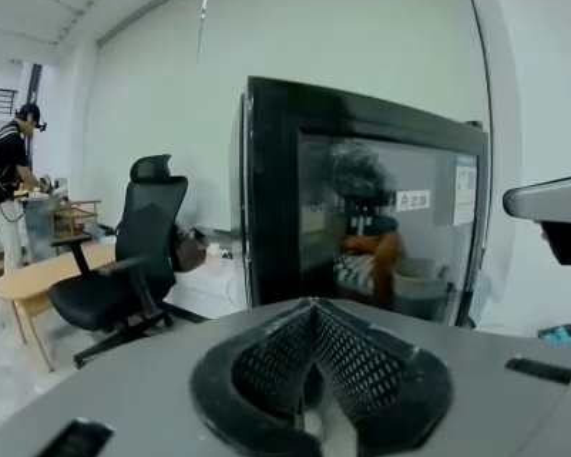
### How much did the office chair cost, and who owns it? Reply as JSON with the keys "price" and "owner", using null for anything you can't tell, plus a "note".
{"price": null, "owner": null, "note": "The photo can't show what the chair cost or who owns it."}

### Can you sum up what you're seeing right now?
I see a black-framed appliance with a glass front in a pale-walled room, with my gripper in the foreground and furniture and a person off to the left.

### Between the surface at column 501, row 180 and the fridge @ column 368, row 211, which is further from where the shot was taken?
surface at column 501, row 180

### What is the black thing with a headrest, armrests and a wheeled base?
It is an office chair.

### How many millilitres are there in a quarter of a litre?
250 millilitres

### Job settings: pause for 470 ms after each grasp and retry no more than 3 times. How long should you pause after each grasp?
I should pause for 470 ms after each grasp.

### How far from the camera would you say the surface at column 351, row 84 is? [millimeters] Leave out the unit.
892

